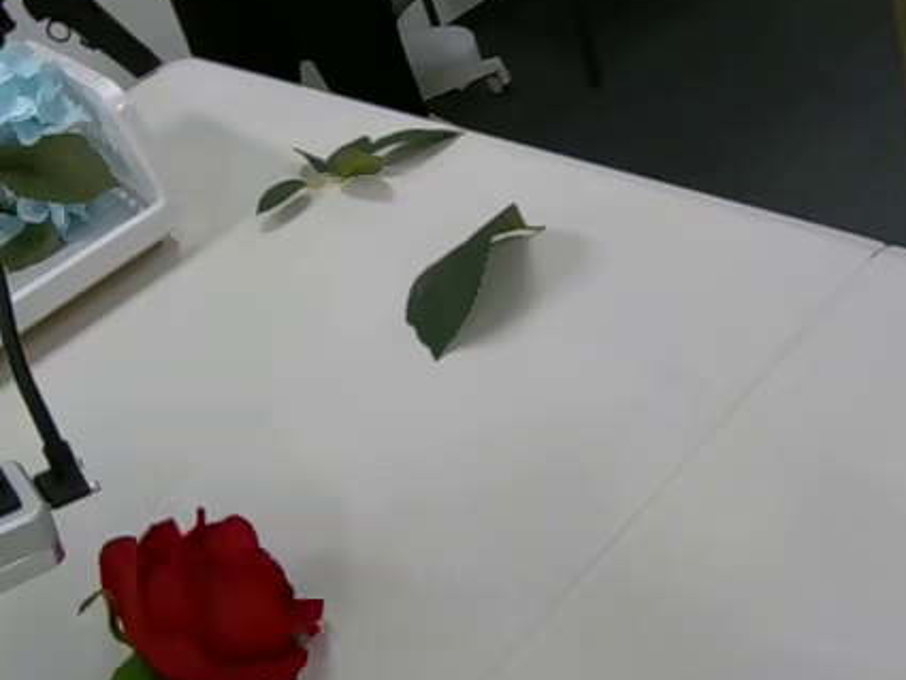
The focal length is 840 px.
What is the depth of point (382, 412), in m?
0.44
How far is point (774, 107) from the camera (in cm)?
189.5
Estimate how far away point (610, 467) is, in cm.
36.9
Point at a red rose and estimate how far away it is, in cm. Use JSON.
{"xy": [205, 608], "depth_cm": 32.1}
